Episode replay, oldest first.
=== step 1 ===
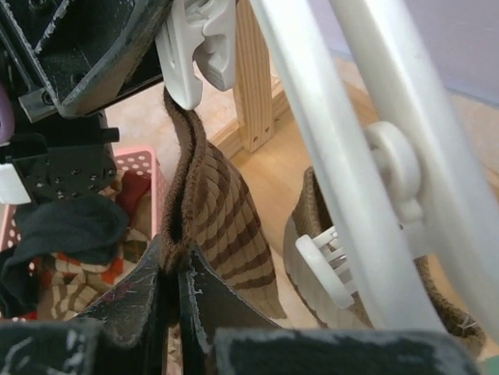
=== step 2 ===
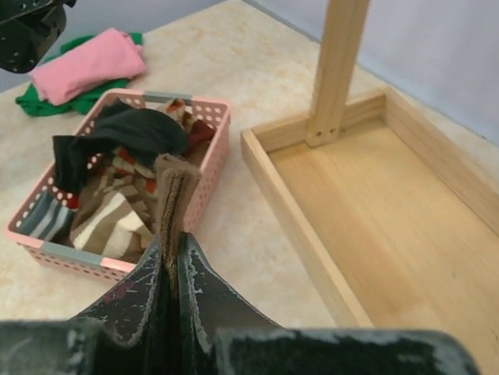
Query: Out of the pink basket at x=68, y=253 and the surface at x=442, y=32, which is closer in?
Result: pink basket at x=68, y=253
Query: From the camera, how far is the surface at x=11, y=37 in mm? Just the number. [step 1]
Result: 136
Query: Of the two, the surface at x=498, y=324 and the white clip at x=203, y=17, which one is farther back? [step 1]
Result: white clip at x=203, y=17
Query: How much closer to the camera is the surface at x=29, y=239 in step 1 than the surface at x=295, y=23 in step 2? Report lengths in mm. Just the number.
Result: 483
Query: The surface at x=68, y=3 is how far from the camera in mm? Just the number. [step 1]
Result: 110
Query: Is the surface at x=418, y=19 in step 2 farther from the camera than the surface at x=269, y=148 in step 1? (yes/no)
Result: yes
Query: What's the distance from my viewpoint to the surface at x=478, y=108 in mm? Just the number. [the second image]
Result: 662
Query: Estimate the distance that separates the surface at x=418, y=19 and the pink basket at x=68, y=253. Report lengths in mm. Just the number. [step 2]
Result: 613
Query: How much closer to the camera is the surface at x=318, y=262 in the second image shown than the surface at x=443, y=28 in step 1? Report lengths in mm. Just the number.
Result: 77
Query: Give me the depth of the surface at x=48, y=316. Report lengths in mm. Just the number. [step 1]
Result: 457
